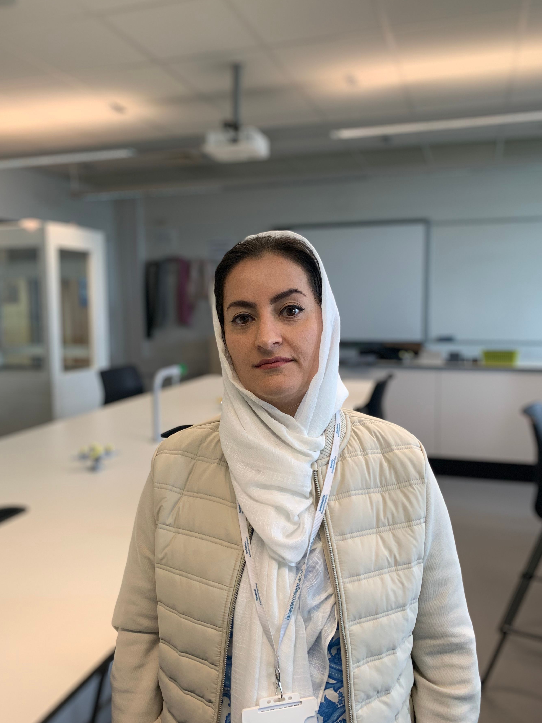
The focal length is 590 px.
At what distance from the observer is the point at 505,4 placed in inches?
130

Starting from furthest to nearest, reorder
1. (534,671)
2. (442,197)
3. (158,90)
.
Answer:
(442,197)
(158,90)
(534,671)

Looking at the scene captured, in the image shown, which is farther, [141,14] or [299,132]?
[299,132]

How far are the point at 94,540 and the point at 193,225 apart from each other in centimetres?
681

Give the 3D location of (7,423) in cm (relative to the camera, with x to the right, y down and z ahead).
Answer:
(-254, 59, 563)

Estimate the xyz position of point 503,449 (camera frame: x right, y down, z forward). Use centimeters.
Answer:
(196, 74, 498)

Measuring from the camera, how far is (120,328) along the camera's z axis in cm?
857

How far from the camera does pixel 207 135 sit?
4507 millimetres

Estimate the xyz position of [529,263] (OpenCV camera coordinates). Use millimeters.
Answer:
(2842, -1079, 6535)

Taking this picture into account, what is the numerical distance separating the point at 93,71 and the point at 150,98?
0.65 metres

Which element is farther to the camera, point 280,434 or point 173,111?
point 173,111

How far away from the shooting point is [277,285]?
89 centimetres

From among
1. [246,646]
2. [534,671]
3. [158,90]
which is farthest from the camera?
[158,90]

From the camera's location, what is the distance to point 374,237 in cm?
715

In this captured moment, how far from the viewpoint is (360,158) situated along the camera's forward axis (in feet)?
22.7

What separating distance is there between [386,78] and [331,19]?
108 centimetres

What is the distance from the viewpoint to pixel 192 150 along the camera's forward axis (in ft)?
16.9

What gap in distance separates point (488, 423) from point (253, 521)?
179 inches

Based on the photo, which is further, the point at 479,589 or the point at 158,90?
the point at 158,90

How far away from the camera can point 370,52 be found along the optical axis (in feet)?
12.9

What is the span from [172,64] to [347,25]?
4.17 feet

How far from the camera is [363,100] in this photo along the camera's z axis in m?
4.91

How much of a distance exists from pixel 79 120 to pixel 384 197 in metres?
3.56
